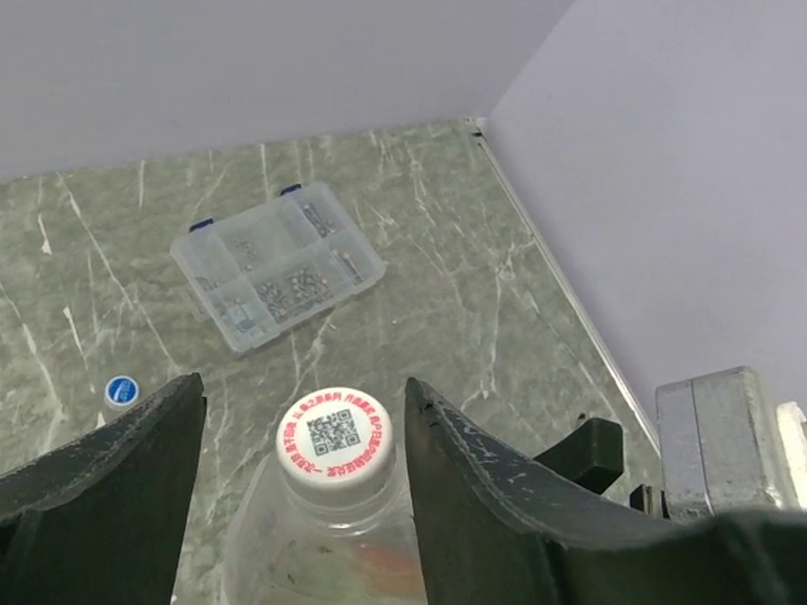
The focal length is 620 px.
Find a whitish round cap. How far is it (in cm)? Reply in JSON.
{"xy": [337, 428], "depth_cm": 15.2}
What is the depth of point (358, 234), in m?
0.71
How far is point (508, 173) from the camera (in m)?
0.91
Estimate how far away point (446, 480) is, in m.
0.10
